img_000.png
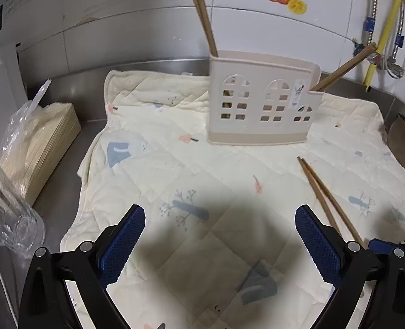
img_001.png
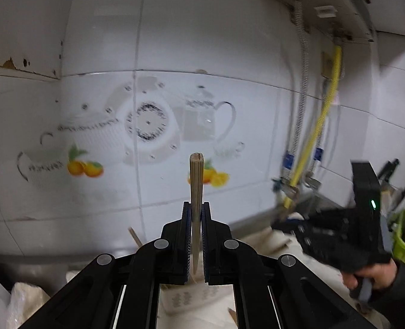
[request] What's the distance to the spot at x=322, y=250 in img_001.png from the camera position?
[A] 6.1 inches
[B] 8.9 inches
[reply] [A] 6.1 inches
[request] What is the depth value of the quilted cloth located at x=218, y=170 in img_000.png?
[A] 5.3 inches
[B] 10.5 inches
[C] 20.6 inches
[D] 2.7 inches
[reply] [B] 10.5 inches
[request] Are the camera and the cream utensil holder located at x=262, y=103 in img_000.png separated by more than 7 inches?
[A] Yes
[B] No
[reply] [A] Yes
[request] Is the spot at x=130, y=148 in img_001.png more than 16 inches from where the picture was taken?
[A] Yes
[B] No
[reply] [B] No
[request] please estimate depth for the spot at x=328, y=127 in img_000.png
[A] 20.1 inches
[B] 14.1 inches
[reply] [B] 14.1 inches
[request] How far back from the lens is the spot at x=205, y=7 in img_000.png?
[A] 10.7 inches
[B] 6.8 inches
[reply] [B] 6.8 inches
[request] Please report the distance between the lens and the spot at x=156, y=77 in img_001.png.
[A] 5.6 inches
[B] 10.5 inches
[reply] [B] 10.5 inches
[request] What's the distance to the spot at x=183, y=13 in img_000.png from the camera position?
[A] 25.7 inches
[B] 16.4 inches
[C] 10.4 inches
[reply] [C] 10.4 inches
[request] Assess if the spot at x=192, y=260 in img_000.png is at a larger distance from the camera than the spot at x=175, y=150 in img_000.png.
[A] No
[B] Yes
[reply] [A] No
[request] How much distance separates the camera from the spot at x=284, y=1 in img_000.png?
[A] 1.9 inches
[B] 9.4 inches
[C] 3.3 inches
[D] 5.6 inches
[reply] [B] 9.4 inches
